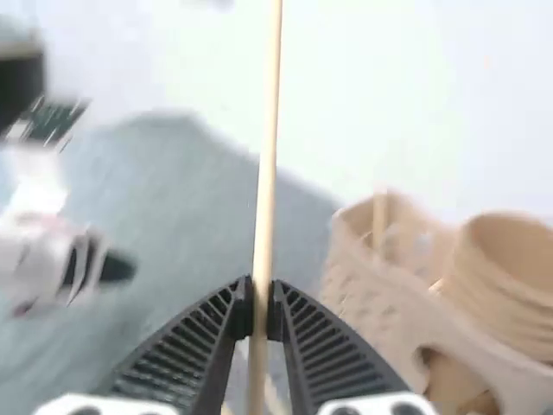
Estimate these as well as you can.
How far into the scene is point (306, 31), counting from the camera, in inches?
Approximately 20.3in
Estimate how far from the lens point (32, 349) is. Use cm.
Approximately 31.0cm
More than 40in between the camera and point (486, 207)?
Nope
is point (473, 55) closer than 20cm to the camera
Nope
